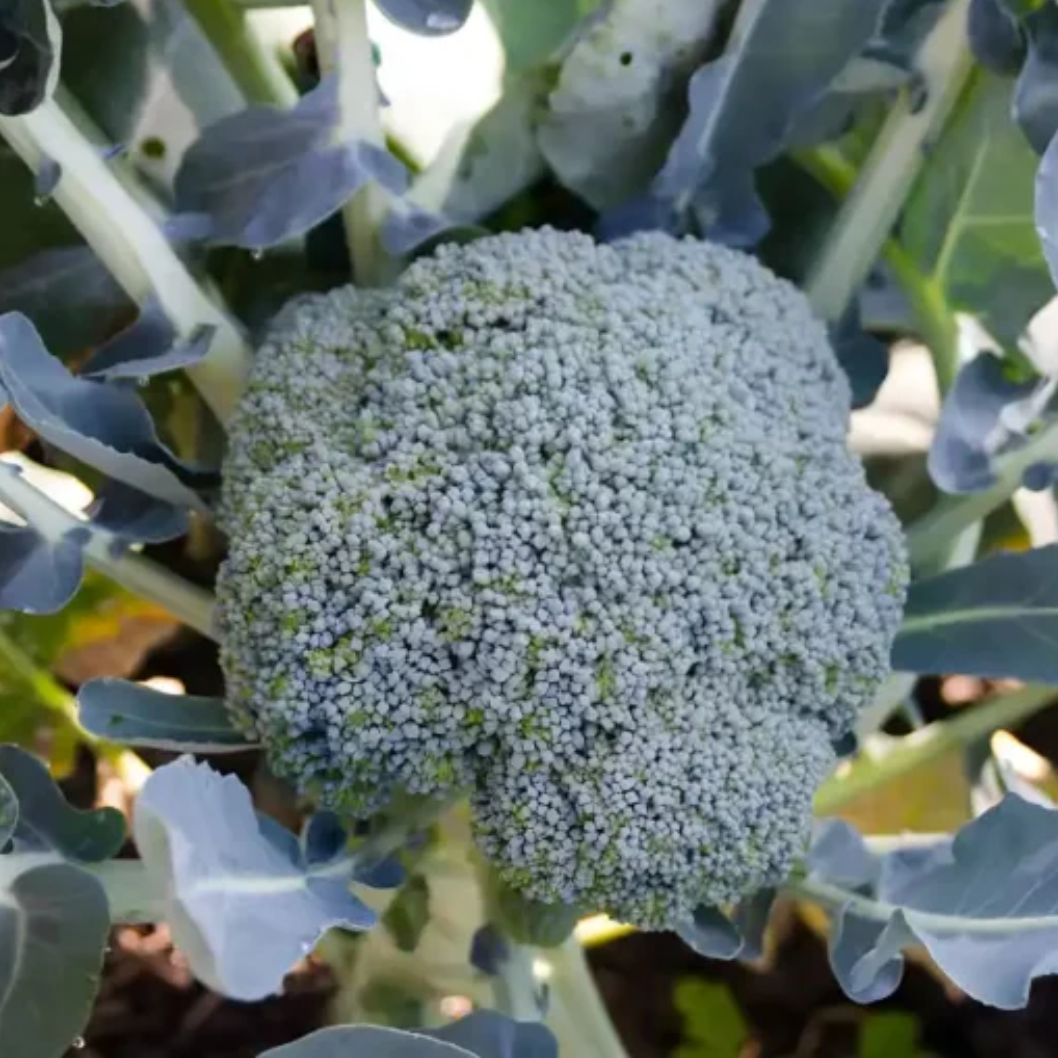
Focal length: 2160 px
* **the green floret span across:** 15.2 cm
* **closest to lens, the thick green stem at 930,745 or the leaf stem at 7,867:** the leaf stem
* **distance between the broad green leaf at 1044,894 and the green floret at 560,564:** 11.9 cm
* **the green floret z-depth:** 45.3 cm
